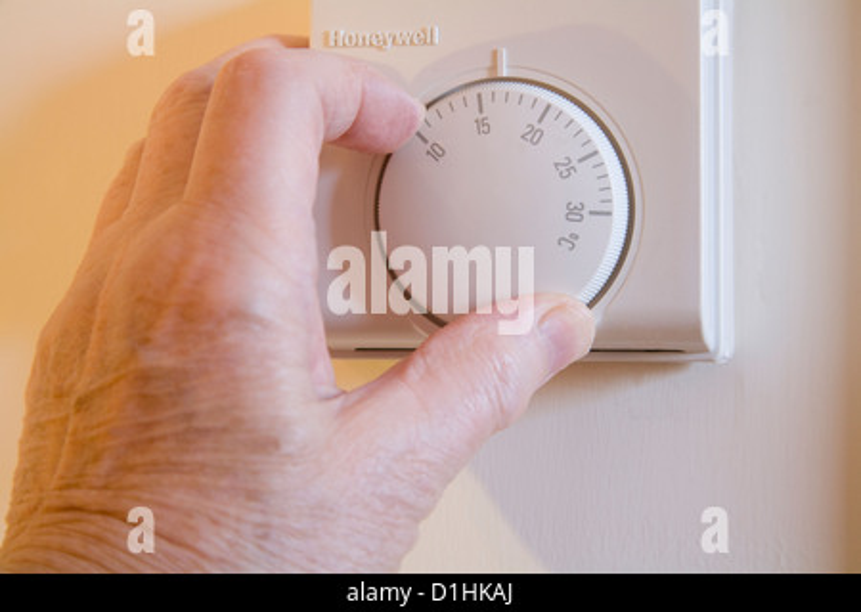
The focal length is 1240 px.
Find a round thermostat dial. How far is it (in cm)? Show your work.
Pixel: (511, 186)
Edges: (387, 159), (632, 215)
Size in pixels = sqrt((632 - 387)^2 + (215 - 159)^2) = 251 px
True size: about 5.1 cm
Depth = focal length * true size / size in pixels = 1240 * 5.1 / 251 = 25.2 cm
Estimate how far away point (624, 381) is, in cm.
27.6
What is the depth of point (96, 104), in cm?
30.0
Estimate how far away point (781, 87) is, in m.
0.27
